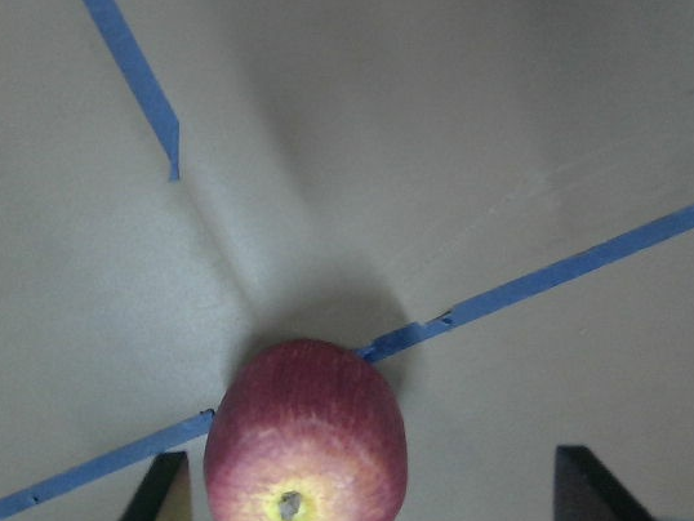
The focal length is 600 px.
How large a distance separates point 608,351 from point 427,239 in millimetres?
86

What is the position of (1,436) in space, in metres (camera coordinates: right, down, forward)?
(-0.138, 0.071, 0.236)

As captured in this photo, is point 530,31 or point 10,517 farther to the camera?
point 10,517

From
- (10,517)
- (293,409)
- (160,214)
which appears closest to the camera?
(293,409)

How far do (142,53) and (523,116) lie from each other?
0.127m

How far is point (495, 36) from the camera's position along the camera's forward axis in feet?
0.636

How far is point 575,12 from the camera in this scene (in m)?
0.193

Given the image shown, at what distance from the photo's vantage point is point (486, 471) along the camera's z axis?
254 millimetres

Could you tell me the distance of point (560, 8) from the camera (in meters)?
0.192

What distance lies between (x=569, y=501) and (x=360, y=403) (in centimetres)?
7.0

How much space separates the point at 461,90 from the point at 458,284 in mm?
69

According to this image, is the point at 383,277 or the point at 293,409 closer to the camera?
the point at 293,409

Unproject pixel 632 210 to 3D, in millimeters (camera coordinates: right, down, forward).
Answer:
(102, -18, 217)

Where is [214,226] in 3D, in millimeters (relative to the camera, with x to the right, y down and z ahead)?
(-47, -12, 210)

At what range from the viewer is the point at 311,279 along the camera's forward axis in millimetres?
220

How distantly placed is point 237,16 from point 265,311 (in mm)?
103

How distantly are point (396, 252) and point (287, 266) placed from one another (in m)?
0.040

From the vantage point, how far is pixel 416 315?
227 mm

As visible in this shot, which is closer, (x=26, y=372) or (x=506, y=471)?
(x=26, y=372)

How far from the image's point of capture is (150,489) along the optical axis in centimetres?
12.6

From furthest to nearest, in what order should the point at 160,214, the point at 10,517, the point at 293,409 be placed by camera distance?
the point at 10,517, the point at 160,214, the point at 293,409

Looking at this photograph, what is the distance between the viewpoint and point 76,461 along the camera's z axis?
24.2 cm

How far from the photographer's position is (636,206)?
0.217 metres
